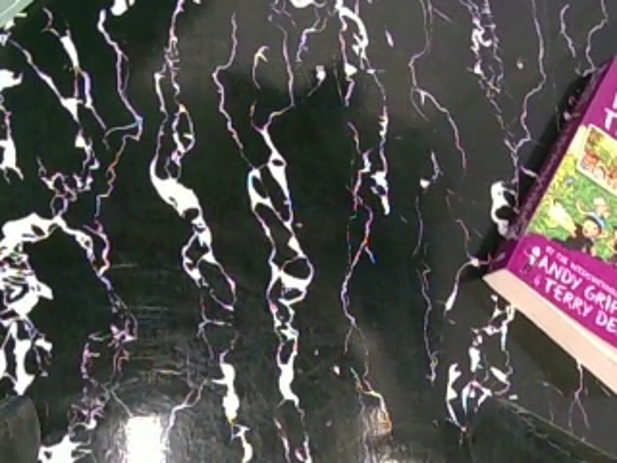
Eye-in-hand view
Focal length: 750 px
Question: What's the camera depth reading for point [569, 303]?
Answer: Its depth is about 45.7 centimeters.

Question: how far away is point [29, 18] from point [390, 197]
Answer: About 22.2 centimeters apart.

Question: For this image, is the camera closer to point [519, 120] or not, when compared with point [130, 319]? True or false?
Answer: false

